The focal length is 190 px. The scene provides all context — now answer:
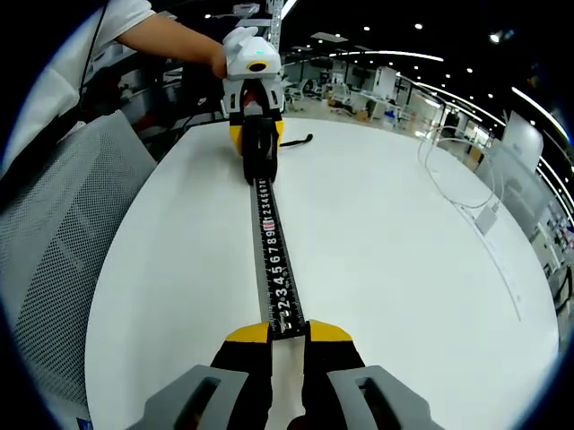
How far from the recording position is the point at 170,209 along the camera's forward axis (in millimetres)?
202

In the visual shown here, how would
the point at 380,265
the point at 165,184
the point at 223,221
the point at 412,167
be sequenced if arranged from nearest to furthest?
the point at 380,265 < the point at 223,221 < the point at 165,184 < the point at 412,167

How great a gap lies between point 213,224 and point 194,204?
0.05 m

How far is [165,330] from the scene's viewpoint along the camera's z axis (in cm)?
10.9

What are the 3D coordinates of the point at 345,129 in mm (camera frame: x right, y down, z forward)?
(166, -294, 492)

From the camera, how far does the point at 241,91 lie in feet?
0.76

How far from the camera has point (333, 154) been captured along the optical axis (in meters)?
0.34

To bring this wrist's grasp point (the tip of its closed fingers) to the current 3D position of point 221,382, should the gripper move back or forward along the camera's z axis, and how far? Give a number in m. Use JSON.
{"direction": "back", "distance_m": 0.081}

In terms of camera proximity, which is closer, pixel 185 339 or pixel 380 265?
pixel 185 339

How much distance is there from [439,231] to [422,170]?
0.23 m

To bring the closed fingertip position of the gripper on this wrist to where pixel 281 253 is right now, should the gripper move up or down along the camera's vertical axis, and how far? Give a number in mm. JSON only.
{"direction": "up", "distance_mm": 40}

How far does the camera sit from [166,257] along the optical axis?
15.5 centimetres

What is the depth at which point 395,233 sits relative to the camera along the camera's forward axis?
20.3 cm

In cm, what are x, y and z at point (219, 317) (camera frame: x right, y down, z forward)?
(-5.3, 6.8, 12.5)

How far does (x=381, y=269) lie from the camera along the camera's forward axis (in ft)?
0.55

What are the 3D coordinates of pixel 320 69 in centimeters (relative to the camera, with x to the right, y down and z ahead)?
(83.5, -432.8, 376.5)

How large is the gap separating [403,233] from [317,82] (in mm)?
5451

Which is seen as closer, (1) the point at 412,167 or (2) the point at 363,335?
(2) the point at 363,335

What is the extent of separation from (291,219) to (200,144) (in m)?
0.30

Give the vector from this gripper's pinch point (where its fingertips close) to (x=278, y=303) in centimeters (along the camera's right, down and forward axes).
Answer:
(-1.2, -0.9, 0.0)

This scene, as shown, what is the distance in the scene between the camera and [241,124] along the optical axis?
24.6 centimetres

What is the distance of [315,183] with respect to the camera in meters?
0.26

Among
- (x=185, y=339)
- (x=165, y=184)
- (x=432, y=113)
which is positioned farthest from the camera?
(x=432, y=113)

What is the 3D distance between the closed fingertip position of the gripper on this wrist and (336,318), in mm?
34

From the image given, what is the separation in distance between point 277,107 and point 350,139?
244mm

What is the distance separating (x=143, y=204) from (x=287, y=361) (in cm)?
25.6

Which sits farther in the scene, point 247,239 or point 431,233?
point 431,233
